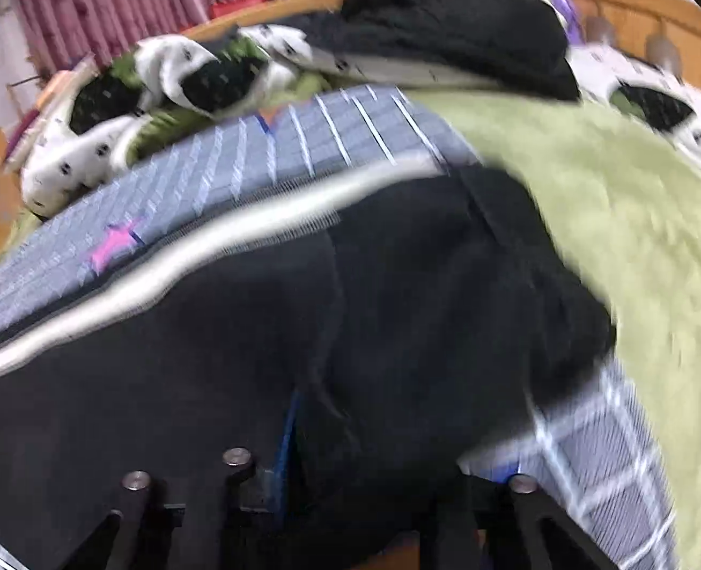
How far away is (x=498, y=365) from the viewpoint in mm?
115

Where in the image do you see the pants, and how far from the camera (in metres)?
(272, 353), 0.159 metres

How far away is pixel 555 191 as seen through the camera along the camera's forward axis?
0.787 feet

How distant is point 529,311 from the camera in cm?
12.0

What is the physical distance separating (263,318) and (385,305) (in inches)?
2.68

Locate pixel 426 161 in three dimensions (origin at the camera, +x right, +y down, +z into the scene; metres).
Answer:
(0.049, -0.079, 0.198)

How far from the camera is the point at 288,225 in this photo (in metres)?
0.212

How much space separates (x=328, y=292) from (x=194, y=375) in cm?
8.9

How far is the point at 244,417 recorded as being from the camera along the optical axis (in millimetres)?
140

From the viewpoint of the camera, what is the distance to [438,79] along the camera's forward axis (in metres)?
0.500

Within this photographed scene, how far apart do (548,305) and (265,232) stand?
17.5cm

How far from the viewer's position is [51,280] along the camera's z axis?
32.1 centimetres

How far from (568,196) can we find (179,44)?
23.79 inches

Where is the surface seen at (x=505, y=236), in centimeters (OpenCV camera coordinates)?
(7.3, -2.3, 14.2)

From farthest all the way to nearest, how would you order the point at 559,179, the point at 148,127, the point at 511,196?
the point at 148,127 → the point at 559,179 → the point at 511,196

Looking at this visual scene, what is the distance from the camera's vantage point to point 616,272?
0.168 m

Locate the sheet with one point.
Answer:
(621,246)

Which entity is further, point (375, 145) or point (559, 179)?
point (375, 145)

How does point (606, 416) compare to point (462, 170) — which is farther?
point (462, 170)
